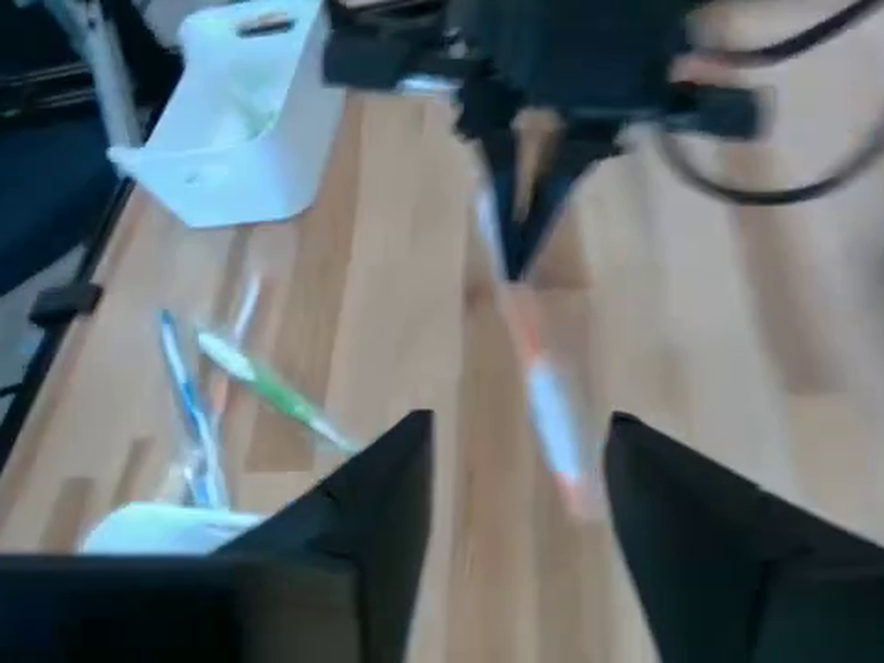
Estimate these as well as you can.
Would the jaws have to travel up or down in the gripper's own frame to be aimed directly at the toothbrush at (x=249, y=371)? down
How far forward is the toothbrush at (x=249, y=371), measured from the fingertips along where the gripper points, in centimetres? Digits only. 26.0
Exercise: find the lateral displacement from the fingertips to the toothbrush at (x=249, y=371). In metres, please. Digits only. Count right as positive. -0.152
